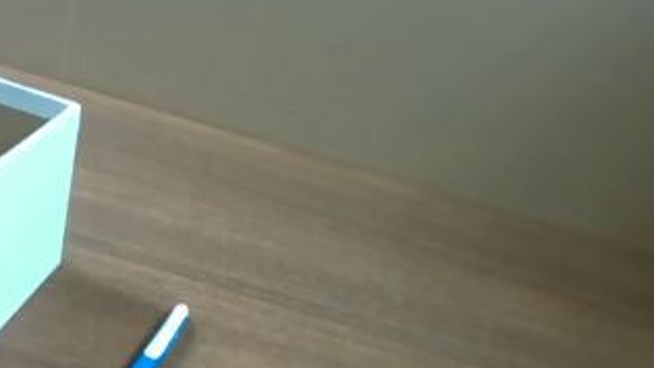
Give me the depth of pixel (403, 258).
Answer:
51.3 centimetres
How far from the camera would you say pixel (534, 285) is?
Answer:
53.7 centimetres
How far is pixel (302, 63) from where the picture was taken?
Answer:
59.5 centimetres
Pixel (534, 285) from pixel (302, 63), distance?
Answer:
27.3 centimetres
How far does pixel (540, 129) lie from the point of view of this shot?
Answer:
61.1 centimetres
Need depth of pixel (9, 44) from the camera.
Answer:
60.3 centimetres
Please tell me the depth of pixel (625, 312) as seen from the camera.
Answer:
54.4 centimetres
